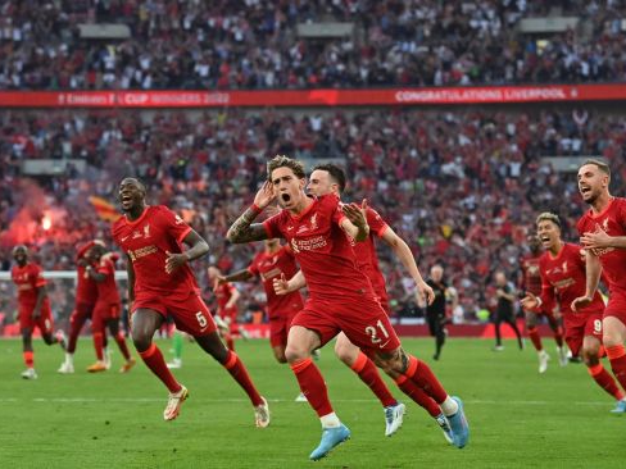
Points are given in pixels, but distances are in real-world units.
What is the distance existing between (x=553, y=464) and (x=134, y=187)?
605cm

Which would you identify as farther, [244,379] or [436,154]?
[436,154]

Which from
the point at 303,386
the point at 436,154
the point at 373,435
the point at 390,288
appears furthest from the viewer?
the point at 436,154

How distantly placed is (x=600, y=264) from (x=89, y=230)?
1515 inches

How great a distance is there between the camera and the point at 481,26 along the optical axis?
5900 centimetres

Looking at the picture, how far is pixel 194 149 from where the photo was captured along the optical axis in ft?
184

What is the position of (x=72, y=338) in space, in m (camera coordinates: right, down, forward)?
(-4.68, 2.04, 24.90)

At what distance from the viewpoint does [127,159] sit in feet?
183

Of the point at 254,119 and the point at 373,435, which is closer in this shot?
the point at 373,435

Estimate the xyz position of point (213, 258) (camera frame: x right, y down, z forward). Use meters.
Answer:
(-3.85, 0.92, 49.49)

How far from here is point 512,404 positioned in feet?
56.1

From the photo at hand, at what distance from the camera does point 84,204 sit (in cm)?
5319

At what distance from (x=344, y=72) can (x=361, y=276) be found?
47982mm

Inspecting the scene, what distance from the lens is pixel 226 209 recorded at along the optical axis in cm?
5120

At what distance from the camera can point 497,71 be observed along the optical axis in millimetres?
57837

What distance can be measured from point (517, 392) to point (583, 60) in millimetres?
40685

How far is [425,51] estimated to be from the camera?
5906cm

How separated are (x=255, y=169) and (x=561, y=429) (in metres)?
41.5

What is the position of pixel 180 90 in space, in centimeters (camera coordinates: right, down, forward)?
(-597, -649, 5749)

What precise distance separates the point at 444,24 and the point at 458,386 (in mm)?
40741

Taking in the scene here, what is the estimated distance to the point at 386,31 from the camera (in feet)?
195

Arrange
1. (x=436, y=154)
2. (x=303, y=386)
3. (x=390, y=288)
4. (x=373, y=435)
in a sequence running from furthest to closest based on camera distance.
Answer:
(x=436, y=154)
(x=390, y=288)
(x=373, y=435)
(x=303, y=386)
